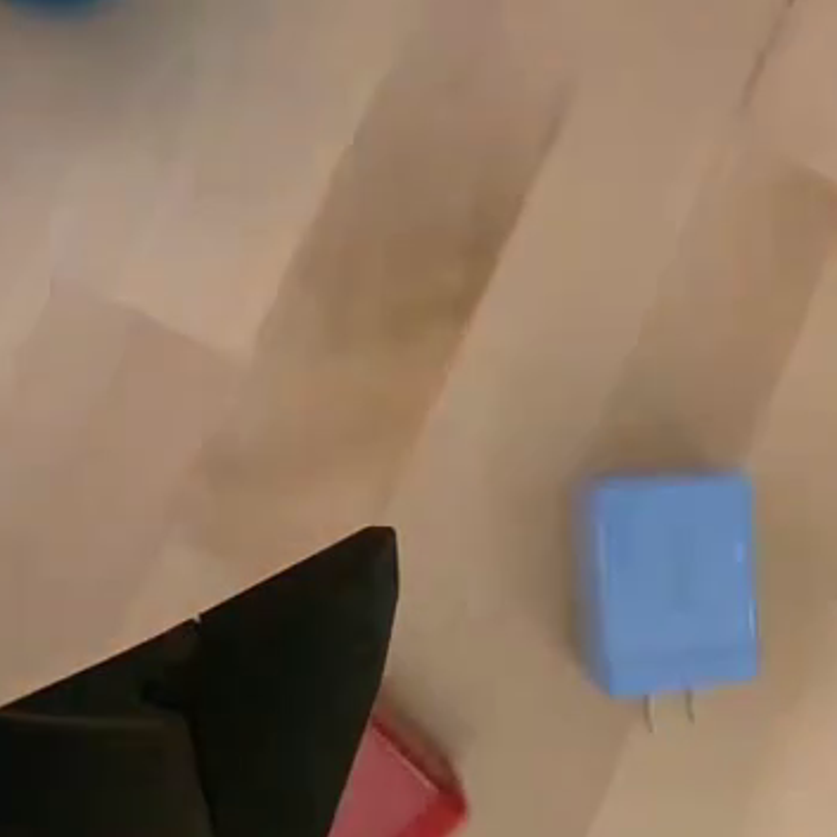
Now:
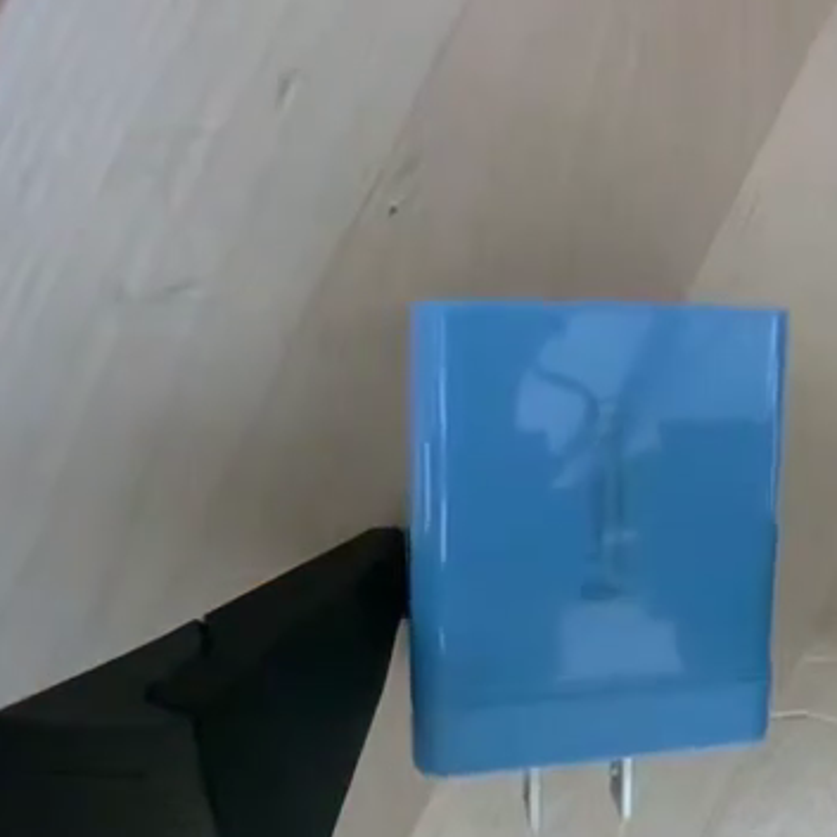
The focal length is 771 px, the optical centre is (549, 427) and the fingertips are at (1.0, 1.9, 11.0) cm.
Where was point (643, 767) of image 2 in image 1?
[700, 698]
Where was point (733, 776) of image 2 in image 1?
[747, 704]
